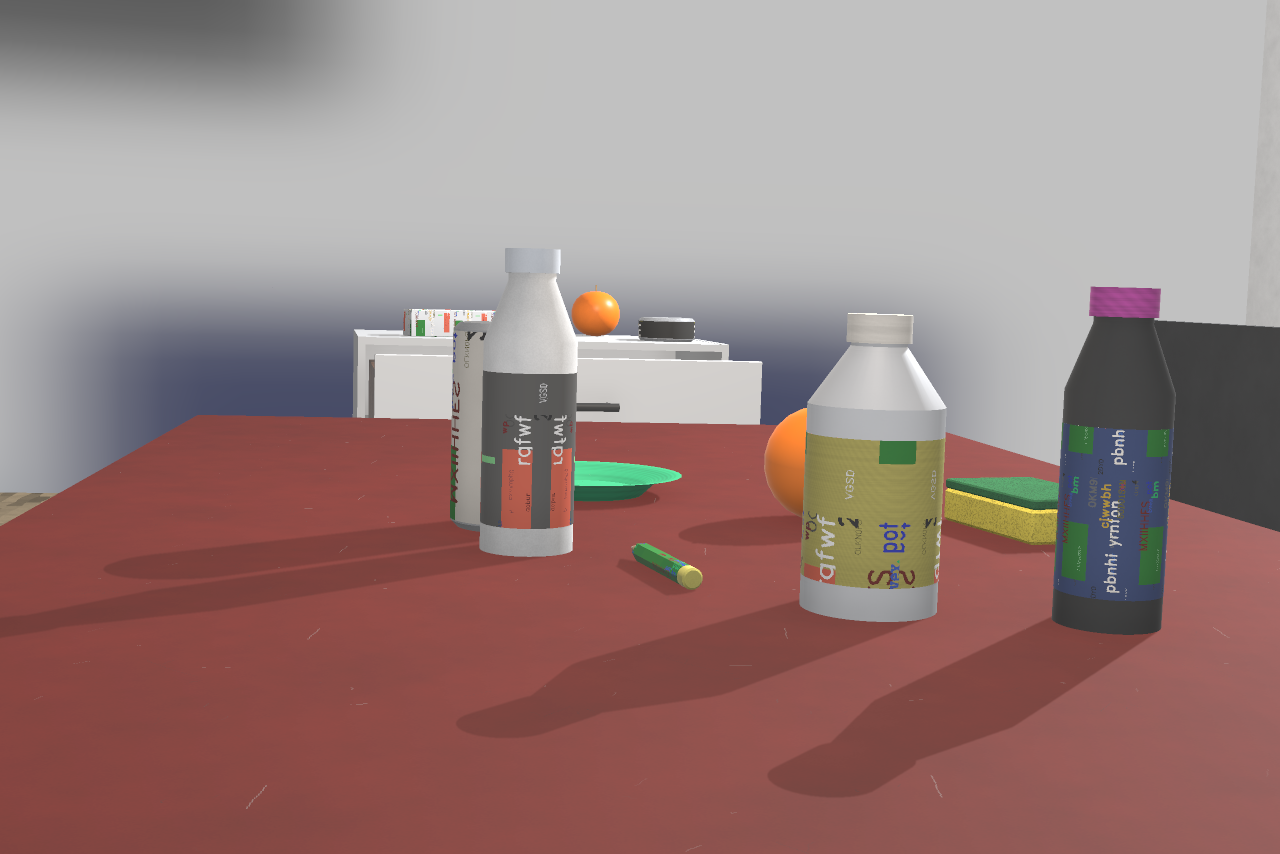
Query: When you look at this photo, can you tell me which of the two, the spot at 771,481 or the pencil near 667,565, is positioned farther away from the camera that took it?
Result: the spot at 771,481
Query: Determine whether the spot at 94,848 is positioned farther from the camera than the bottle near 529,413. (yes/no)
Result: no
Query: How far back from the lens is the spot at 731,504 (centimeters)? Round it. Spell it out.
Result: one hundred three centimetres
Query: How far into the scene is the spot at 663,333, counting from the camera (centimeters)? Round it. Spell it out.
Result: two hundred twenty-five centimetres
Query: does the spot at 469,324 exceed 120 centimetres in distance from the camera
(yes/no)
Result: no
